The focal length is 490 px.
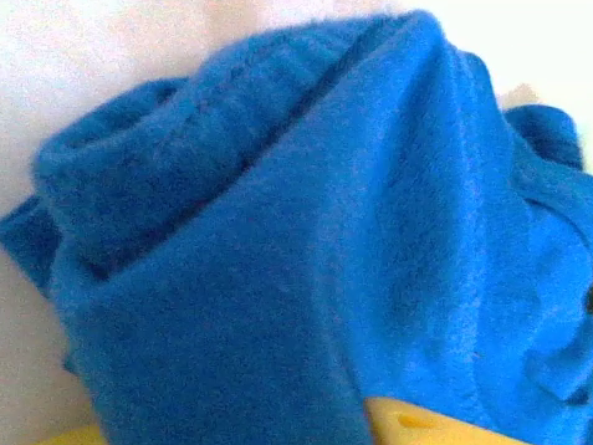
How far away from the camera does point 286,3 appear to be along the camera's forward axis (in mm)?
93

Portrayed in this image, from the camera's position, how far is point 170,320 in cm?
5.9

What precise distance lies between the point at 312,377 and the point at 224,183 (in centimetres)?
2.9

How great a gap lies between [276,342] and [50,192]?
0.113 feet

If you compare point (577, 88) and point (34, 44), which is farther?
point (577, 88)

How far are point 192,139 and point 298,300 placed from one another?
2.6 centimetres

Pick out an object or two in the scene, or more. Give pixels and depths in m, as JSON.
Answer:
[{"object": "blue cloth", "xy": [265, 313], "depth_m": 0.062}]

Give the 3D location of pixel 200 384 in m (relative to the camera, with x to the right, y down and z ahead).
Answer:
(-0.012, 0.020, 0.060)

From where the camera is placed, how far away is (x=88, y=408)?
7.7 cm

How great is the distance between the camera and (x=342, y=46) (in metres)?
0.08

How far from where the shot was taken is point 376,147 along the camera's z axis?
7.6 cm

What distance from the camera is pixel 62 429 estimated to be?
2.92 inches

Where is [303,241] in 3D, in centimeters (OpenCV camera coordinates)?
(0.1, 0.3, 6.5)

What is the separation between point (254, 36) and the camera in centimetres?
8.6

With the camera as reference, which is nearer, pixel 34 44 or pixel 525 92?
pixel 34 44

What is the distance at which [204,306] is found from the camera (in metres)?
0.06

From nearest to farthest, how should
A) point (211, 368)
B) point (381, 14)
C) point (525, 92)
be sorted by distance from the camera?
point (211, 368), point (381, 14), point (525, 92)

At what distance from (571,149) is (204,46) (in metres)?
0.12
